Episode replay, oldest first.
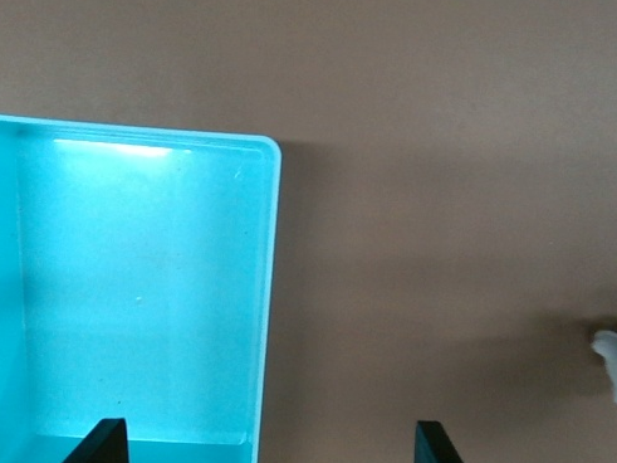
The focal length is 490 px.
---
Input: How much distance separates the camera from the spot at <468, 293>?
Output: 0.481 m
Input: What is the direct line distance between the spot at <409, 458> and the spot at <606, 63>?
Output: 0.431 m
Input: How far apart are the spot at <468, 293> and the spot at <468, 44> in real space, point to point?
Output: 0.230 m
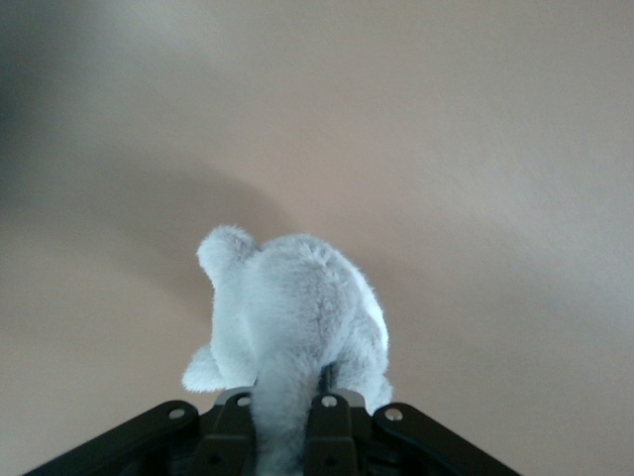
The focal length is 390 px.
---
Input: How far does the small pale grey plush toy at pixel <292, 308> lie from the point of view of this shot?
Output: 0.154 m
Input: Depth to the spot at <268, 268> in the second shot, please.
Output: 0.171 m
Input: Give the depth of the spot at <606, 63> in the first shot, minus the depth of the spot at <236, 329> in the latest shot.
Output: 0.280 m
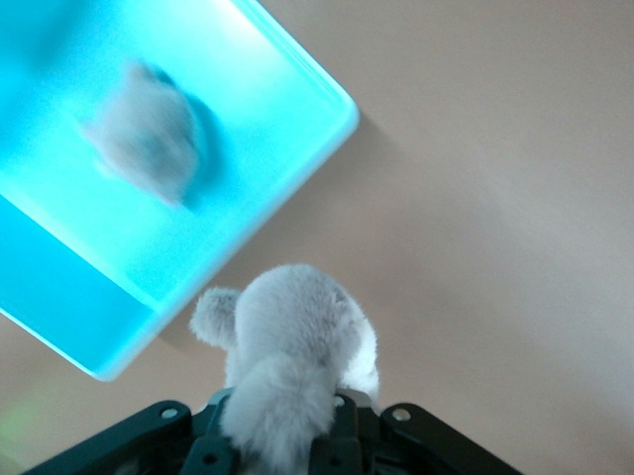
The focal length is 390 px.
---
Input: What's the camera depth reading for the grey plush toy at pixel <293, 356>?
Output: 0.112 m
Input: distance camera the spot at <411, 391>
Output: 0.448 m
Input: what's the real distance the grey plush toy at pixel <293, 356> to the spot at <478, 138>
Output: 0.298 m
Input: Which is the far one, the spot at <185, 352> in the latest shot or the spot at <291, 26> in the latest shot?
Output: the spot at <185, 352> in the latest shot
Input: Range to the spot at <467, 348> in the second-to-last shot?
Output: 0.300 m
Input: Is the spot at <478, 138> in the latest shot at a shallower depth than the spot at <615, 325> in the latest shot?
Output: yes
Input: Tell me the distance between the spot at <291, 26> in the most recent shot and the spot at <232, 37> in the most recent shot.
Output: 0.051 m
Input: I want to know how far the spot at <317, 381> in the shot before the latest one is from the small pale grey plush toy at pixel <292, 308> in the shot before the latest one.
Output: 0.030 m
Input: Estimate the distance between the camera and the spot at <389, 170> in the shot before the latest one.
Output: 0.262 m
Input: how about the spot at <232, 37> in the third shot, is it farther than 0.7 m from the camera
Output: no
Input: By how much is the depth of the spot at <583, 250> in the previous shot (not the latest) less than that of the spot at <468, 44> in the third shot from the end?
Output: 0.161 m
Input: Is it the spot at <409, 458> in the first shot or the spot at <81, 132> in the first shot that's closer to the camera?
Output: the spot at <81, 132> in the first shot
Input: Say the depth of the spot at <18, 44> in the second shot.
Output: 0.239 m
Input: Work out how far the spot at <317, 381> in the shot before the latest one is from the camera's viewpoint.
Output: 0.139 m
